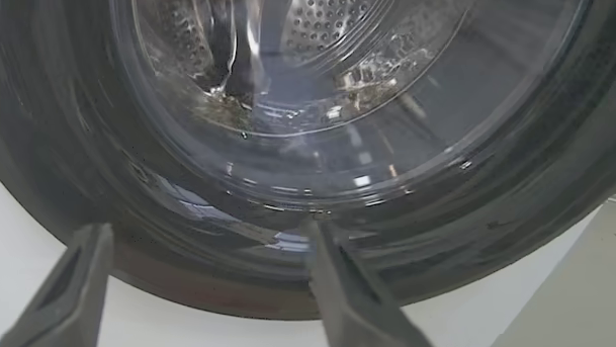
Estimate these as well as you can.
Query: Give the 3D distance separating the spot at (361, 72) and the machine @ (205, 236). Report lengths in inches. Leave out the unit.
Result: 6.5
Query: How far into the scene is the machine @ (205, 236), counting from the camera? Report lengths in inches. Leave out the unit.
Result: 13.6
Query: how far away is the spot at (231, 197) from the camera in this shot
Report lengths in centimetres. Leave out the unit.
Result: 35.0
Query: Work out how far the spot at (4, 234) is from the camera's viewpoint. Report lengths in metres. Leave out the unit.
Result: 0.319
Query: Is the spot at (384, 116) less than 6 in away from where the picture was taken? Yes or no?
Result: No
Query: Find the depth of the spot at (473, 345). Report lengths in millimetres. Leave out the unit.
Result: 559
